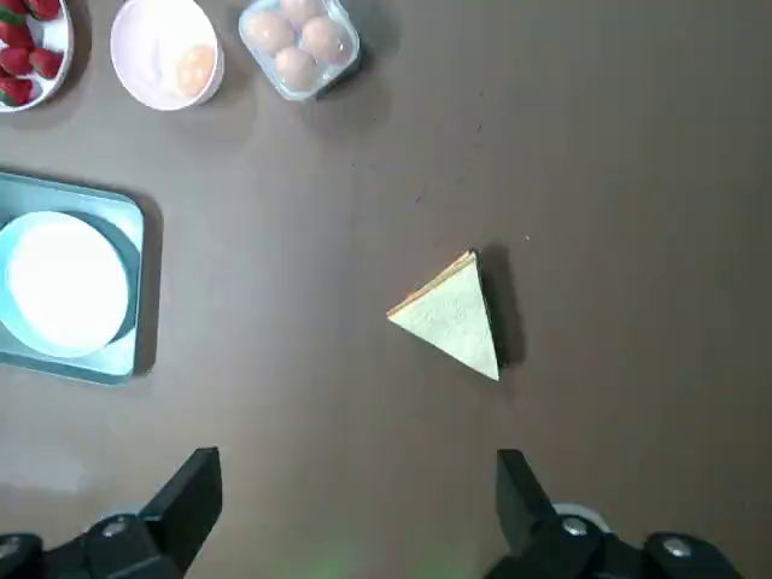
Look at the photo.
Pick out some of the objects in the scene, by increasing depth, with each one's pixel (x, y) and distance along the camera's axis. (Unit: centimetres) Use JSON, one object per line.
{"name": "egg", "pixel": [326, 39], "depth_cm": 46.2}
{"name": "egg", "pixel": [269, 31], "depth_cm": 46.6}
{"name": "clear plastic egg carton", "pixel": [302, 46], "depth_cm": 47.2}
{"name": "egg", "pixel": [297, 69], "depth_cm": 47.3}
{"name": "white bowl", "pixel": [148, 37], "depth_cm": 50.0}
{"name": "egg", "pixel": [194, 69], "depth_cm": 50.8}
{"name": "triangular sandwich", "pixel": [450, 313], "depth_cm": 51.8}
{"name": "red strawberry", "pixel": [47, 63], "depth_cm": 52.9}
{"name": "round white plate", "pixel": [57, 35], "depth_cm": 53.6}
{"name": "blue tray", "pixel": [116, 216], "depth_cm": 56.9}
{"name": "white bowl", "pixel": [64, 290], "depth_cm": 58.1}

